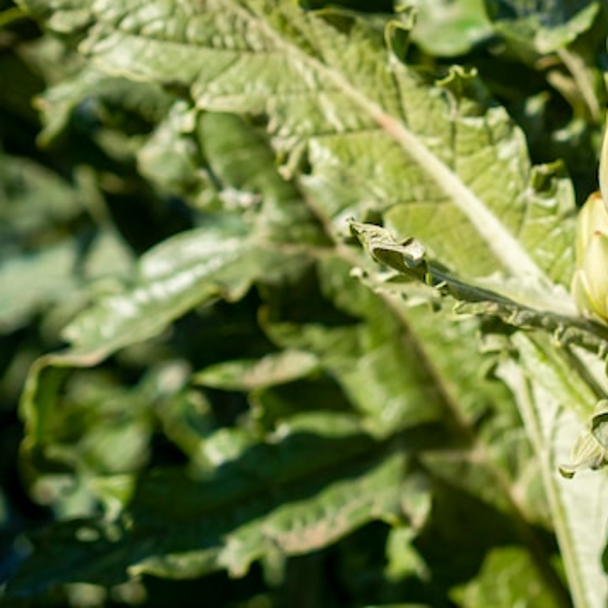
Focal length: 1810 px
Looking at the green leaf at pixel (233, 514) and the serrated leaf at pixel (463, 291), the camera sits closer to the serrated leaf.
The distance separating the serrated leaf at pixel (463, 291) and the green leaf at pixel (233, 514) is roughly 22 centimeters.
